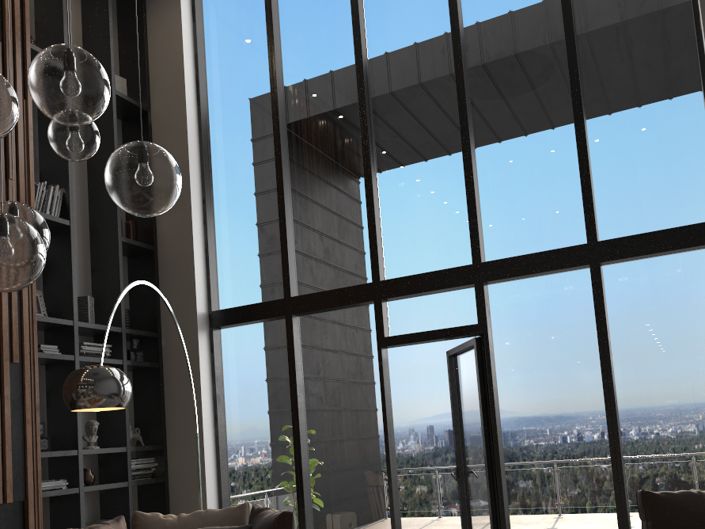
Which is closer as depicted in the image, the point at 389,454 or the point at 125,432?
the point at 389,454

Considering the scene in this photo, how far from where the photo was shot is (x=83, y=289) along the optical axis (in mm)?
6164

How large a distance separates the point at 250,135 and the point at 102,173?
1.37m

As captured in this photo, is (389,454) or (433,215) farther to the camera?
(433,215)

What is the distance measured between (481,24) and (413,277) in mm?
2079

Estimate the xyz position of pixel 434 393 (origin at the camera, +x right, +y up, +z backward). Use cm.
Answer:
(283, -443, -2337)

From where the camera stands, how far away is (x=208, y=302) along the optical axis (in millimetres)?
6453

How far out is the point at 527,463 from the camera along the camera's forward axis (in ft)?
16.3

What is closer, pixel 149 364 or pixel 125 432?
pixel 125 432

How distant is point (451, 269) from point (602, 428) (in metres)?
1.64

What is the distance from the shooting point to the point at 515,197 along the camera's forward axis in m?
5.42

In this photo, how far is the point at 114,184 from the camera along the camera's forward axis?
2.22 meters

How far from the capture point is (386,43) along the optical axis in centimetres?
621

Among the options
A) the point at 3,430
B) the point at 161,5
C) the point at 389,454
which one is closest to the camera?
the point at 3,430

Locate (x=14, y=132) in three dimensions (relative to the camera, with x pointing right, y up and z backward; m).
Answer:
(-2.44, 0.93, -5.29)

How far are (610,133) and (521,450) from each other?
7.92 ft

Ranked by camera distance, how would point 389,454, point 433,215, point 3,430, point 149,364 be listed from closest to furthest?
point 3,430 < point 389,454 < point 433,215 < point 149,364

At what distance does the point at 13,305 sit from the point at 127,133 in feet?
8.47

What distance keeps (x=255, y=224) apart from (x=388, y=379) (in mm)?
1967

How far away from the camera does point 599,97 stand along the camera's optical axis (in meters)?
5.29

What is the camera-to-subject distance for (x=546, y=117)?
17.8 feet

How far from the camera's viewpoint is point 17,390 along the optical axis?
4809mm

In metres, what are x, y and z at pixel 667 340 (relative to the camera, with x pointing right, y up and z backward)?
(2.18, -0.52, -4.72)
